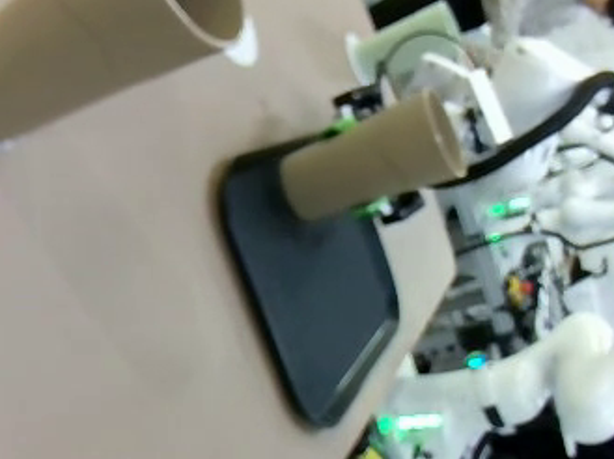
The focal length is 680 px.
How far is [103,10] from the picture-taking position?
0.284 metres

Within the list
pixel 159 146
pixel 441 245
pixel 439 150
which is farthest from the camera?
pixel 441 245

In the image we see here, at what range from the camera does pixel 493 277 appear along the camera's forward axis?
253.1cm

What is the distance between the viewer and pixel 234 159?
1.972 feet

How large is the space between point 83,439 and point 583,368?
0.841 metres

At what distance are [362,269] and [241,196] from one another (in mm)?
258

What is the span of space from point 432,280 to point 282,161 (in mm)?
477

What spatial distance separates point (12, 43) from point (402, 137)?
14.57 inches

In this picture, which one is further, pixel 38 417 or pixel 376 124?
pixel 376 124

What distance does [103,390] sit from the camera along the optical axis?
392 millimetres

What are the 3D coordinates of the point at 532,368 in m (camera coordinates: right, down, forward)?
(0.372, 0.223, 1.057)

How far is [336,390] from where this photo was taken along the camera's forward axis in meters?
0.664

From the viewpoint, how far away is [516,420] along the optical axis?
3.527 feet

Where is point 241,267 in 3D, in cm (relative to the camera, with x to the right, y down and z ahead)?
(-5.4, 3.2, 56.3)

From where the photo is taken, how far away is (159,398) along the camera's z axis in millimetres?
434

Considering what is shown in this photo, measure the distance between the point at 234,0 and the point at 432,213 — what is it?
0.886m

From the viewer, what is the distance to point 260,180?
64.7 cm

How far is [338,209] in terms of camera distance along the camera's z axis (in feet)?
2.182

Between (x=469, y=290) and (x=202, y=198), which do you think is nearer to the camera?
(x=202, y=198)

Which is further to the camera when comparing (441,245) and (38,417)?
(441,245)

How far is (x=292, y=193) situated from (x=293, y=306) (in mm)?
112

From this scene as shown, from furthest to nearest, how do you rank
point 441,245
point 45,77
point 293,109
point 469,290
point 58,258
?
point 469,290, point 441,245, point 293,109, point 58,258, point 45,77

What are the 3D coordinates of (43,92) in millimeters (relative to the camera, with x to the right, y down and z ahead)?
(-133, -72, 325)
